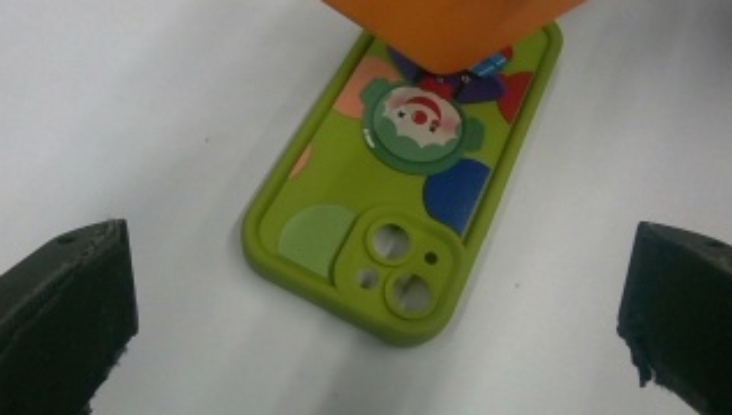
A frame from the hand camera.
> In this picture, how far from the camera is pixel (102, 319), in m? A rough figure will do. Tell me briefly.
Pixel (102, 319) appears at a camera distance of 0.07 m.
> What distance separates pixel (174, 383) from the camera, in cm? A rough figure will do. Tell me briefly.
Pixel (174, 383) has a depth from the camera of 15 cm.
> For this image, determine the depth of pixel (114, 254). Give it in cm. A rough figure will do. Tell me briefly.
The distance between the lens and pixel (114, 254) is 8 cm.
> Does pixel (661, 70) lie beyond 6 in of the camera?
yes
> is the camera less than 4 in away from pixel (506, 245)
no
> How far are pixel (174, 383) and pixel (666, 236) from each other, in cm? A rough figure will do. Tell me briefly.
Pixel (174, 383) and pixel (666, 236) are 14 cm apart.
